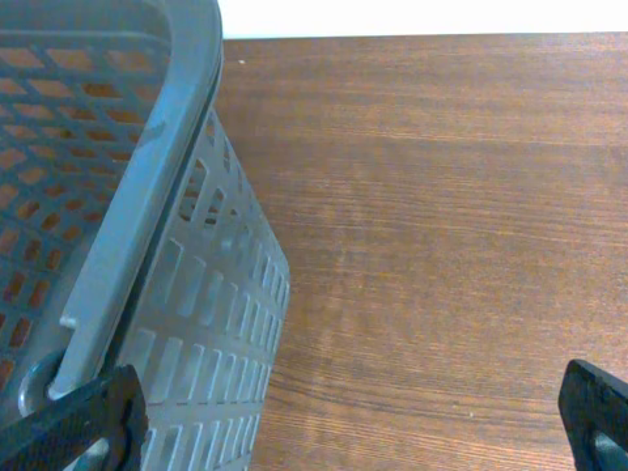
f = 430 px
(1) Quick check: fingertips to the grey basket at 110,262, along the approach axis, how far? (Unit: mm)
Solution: 33 millimetres
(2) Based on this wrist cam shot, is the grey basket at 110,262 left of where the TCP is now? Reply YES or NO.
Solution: YES
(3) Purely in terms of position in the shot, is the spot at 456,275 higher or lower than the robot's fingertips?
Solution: higher
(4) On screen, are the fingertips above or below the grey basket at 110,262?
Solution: below
